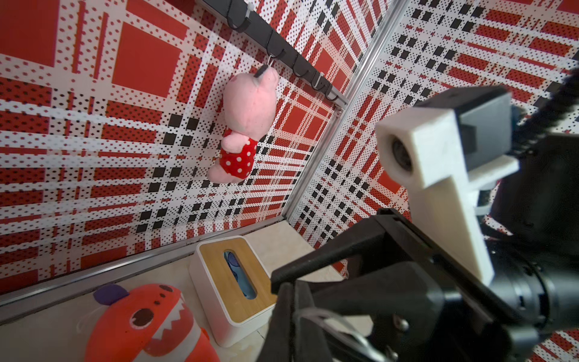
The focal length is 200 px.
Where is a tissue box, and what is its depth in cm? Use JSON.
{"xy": [238, 314], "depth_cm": 34.9}
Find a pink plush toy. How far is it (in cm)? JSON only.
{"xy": [250, 100], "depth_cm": 30.8}
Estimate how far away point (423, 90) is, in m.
0.598
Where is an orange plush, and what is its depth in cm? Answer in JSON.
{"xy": [147, 328], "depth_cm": 24.7}
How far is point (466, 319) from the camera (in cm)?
8.9
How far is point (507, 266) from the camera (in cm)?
11.9
